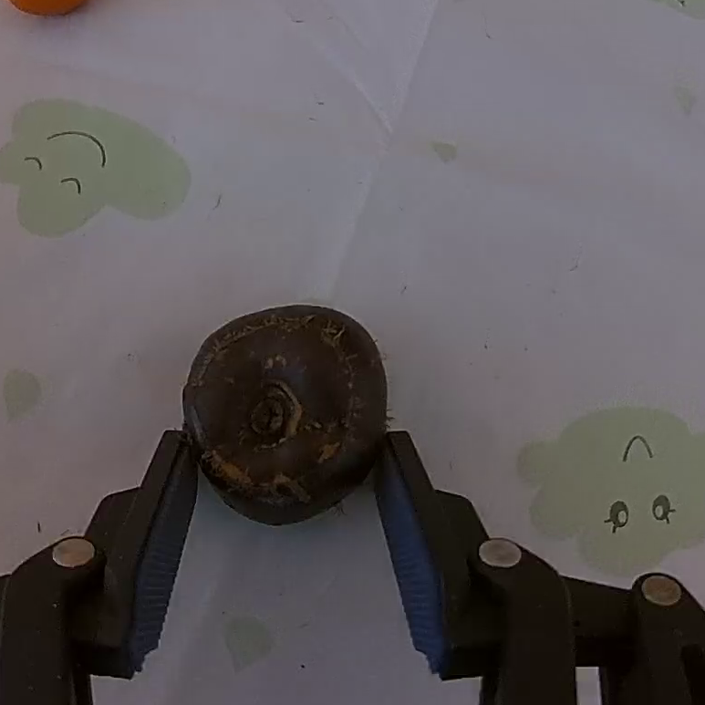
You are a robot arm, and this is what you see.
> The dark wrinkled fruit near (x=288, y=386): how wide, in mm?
41 mm
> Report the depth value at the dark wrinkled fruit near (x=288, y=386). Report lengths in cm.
10.9 cm
